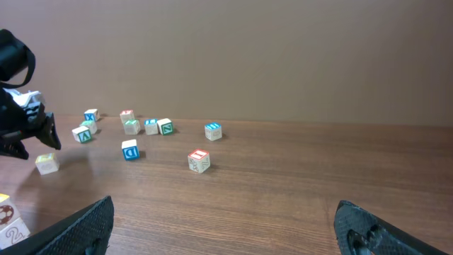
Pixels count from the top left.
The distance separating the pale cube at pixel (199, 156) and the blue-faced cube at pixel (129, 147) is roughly 160 millimetres.
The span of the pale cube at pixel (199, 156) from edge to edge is 40 millimetres.
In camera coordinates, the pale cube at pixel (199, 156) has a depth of 427 millimetres.
